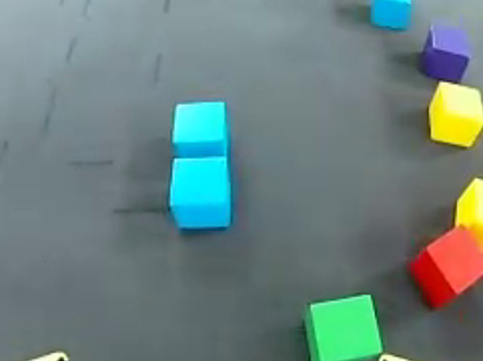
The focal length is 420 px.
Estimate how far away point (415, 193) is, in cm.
24.6
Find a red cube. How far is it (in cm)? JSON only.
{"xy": [453, 259], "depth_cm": 19.4}
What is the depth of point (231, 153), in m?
0.271
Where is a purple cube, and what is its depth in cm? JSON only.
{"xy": [445, 59], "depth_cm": 27.0}
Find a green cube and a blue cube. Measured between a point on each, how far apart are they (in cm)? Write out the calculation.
Green cube: pixel (343, 329), depth ≈ 18.5 cm
Blue cube: pixel (199, 179), depth ≈ 23.0 cm
Gap in the image plane ≈ 10.0 cm
Depth gap = 23.0 - 18.5 = 4.5 cm
Straight-line distance = sqrt(gap in the image plane^2 + depth gap^2) = sqrt(10.0^2 + 4.5^2) = 11.0 cm
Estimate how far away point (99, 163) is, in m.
0.277
